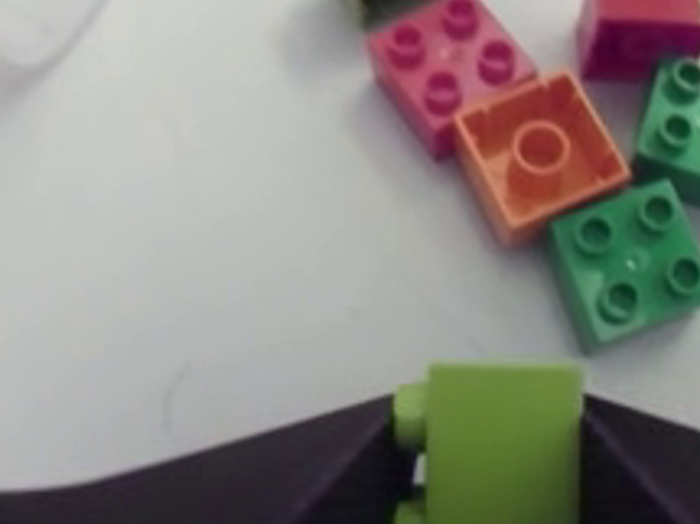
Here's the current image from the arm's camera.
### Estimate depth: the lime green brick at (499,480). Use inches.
About 3.5 inches.

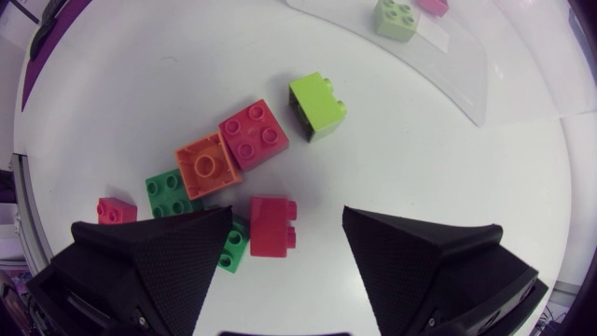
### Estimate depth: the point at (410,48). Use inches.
About 5.9 inches.

